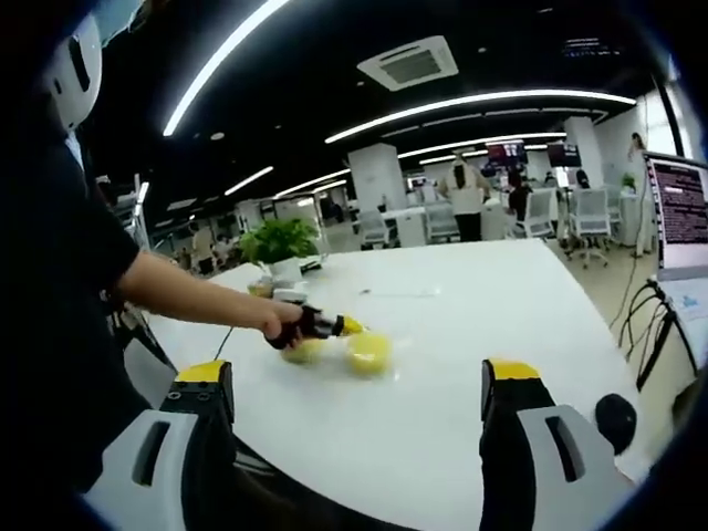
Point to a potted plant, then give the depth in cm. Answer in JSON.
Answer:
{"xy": [281, 239], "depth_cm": 97.6}

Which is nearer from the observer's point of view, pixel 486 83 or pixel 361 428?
pixel 361 428

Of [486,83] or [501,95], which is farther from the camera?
[501,95]

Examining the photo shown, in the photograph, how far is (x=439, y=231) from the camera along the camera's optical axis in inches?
126.84

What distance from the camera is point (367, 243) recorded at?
390.1cm

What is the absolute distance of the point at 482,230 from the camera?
2693 mm

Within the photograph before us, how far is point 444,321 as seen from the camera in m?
0.501

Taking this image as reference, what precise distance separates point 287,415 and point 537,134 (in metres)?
7.485

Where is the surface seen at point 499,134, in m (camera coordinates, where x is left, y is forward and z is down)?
(-3.848, 4.725, -3.426)

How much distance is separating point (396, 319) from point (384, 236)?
10.312ft

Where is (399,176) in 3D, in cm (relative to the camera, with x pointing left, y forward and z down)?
(-113.4, 569.5, -220.9)

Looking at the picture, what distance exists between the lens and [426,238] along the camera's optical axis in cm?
330.4

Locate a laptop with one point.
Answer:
[677, 215]

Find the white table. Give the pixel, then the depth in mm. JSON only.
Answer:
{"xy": [487, 321], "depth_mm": 448}

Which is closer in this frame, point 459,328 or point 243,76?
point 459,328

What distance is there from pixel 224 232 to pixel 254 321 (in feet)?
18.621

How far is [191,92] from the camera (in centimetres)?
137.6

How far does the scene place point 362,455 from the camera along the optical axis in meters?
0.228

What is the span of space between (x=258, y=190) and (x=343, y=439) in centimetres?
595.9

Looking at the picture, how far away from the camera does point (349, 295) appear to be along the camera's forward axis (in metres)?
0.790
